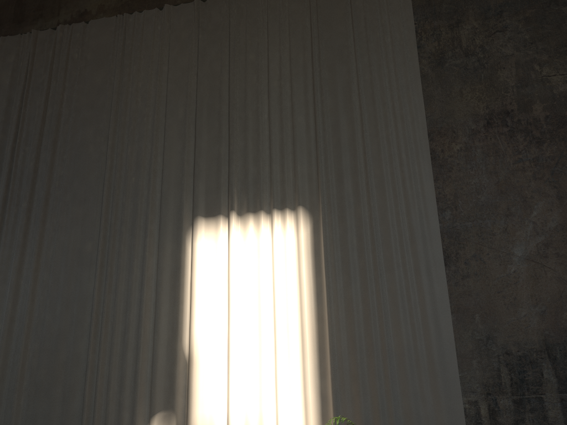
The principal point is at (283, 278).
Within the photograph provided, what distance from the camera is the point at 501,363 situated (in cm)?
621

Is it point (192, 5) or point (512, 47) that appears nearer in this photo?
point (512, 47)

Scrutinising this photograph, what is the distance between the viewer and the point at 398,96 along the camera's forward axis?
7372 millimetres

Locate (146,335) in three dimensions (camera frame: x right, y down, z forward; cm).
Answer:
(-200, 84, 710)

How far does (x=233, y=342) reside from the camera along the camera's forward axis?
674 cm

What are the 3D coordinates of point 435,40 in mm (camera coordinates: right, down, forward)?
(2414, -3785, 7729)

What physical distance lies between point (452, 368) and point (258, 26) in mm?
6340

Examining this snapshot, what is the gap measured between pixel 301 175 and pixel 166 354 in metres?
3.31

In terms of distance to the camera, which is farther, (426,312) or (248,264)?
(248,264)

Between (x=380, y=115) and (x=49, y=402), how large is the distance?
21.2ft

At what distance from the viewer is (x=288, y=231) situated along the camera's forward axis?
711 cm

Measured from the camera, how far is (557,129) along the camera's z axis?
22.7 ft

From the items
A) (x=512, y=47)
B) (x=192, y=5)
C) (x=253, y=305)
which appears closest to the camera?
(x=253, y=305)

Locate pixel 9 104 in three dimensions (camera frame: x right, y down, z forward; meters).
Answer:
(-5.01, -3.18, 8.90)

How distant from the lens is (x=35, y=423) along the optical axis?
703cm

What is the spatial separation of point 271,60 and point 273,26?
0.68 m

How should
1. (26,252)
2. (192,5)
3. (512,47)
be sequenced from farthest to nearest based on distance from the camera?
(192,5)
(26,252)
(512,47)

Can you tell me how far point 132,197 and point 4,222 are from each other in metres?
2.33

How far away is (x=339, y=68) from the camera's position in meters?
7.72

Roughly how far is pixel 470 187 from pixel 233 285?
3654 mm

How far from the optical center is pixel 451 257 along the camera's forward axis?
6.72 m

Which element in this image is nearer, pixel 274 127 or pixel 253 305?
pixel 253 305

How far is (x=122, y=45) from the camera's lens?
8.71m
